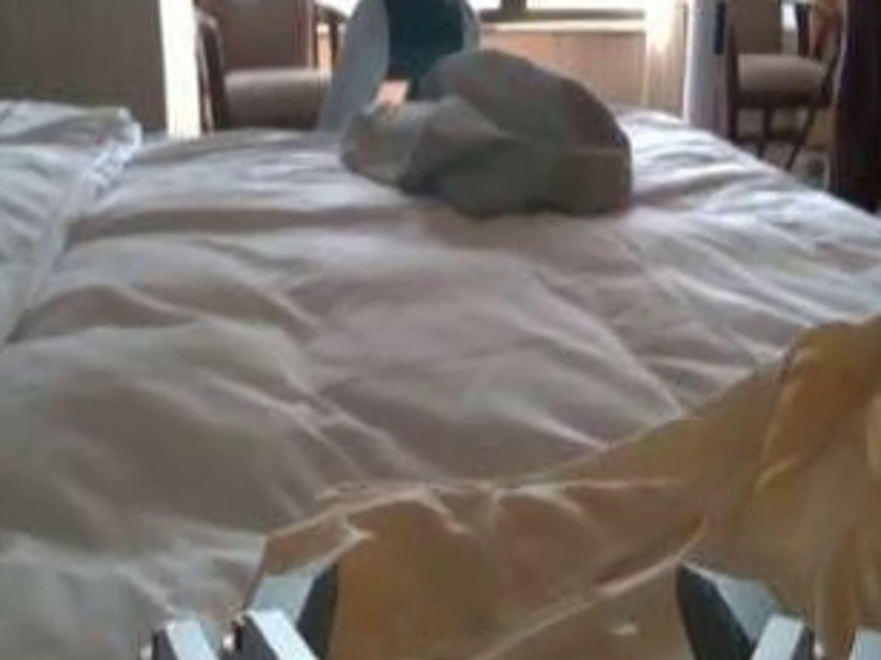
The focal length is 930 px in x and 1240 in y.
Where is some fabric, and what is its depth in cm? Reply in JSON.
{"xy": [504, 138], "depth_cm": 125.6}
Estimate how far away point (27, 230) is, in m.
0.98
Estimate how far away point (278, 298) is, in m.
0.92
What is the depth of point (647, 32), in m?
4.81
